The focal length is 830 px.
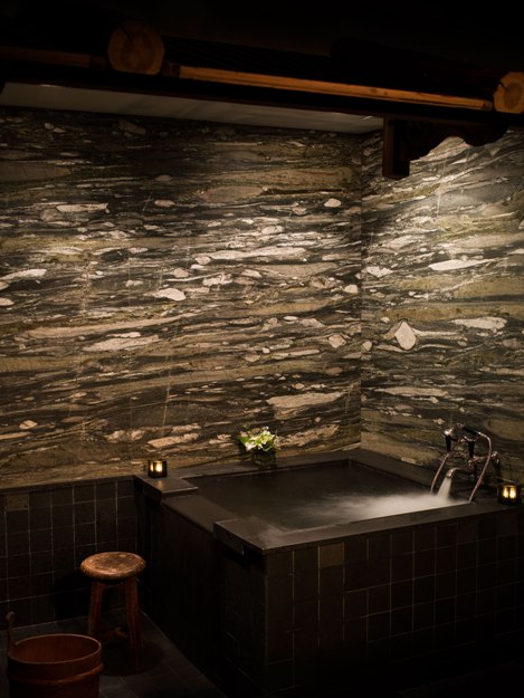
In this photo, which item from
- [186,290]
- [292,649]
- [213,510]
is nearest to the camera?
[292,649]

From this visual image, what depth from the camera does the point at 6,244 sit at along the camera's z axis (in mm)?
4748

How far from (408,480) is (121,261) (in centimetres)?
219

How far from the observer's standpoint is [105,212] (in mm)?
4966

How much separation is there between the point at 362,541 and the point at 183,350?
1.94 meters

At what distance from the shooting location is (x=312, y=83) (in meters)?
2.68

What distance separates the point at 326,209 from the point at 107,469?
2.26 metres

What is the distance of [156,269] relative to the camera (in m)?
5.14

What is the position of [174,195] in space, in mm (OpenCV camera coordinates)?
(-543, -954, 5153)

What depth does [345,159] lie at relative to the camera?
5.68 metres

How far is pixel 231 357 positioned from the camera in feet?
17.8

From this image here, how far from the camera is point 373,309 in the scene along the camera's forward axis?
5686mm

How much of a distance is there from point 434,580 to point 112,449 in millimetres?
2103

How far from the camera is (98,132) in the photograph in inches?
193

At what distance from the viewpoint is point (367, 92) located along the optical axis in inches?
109

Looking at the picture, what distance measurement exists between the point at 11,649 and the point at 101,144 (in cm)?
284

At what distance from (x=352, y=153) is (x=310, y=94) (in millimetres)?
3027

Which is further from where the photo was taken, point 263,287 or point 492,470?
point 263,287

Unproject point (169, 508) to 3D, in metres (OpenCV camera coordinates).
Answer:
(-0.51, 0.87, 4.54)

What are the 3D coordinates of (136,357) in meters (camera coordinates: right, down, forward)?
(-0.77, 0.05, 5.13)

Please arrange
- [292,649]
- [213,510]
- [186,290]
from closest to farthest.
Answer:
[292,649] < [213,510] < [186,290]

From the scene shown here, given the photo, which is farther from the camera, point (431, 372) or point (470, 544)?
point (431, 372)

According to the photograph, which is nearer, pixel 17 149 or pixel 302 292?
pixel 17 149
